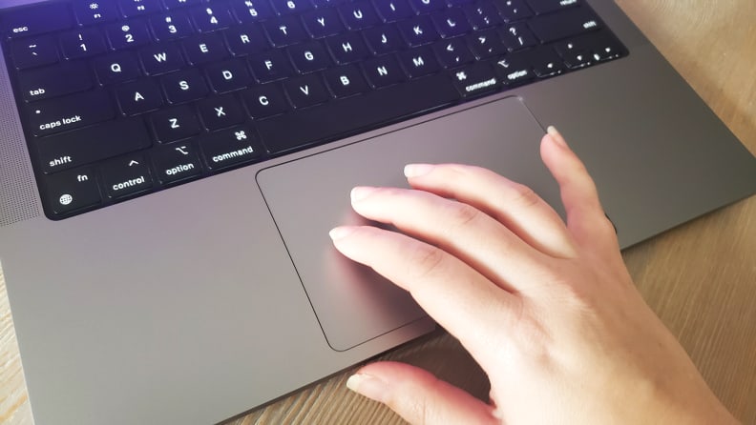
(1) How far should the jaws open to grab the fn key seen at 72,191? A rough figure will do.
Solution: 18 millimeters
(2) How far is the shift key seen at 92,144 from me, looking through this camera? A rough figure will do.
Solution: 282 millimeters
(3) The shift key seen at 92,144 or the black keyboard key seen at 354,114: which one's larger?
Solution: the black keyboard key
